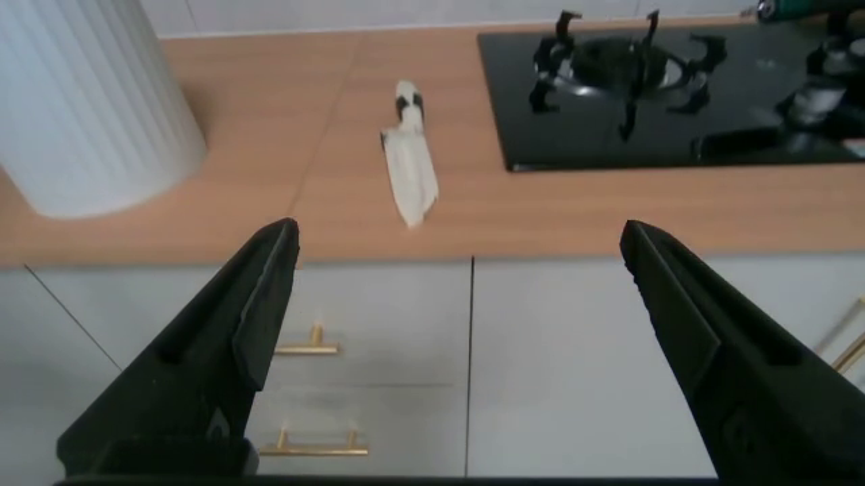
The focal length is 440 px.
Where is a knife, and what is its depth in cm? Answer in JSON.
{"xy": [407, 153], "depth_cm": 41.1}
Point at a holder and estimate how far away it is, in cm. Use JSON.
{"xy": [88, 110], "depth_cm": 33.6}
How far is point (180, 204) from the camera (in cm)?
38.5
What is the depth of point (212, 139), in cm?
47.5
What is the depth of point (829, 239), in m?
0.335
